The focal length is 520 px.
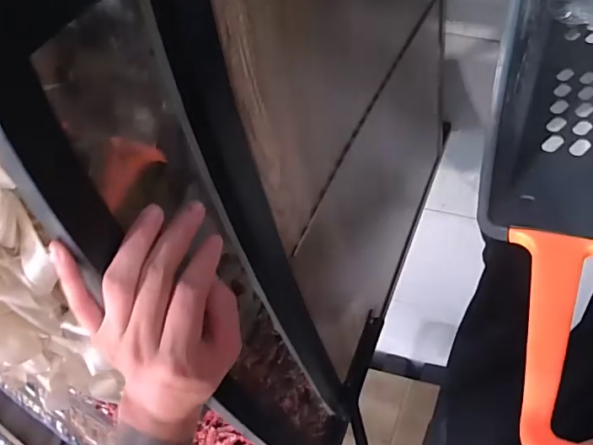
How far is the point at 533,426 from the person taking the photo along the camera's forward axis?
394mm

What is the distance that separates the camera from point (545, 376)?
0.405m

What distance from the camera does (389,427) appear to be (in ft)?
7.592

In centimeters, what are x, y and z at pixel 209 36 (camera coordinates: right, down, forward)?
(-6.2, -11.6, 32.0)

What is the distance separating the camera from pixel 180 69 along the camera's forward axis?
0.319 m

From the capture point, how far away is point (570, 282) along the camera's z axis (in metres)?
0.438

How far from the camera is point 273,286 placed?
52.0cm

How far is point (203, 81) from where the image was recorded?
337 millimetres

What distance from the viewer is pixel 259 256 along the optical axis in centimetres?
47.9

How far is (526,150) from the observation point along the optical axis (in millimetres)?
525

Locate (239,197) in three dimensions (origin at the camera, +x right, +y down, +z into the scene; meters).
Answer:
(-0.047, -0.019, 0.422)
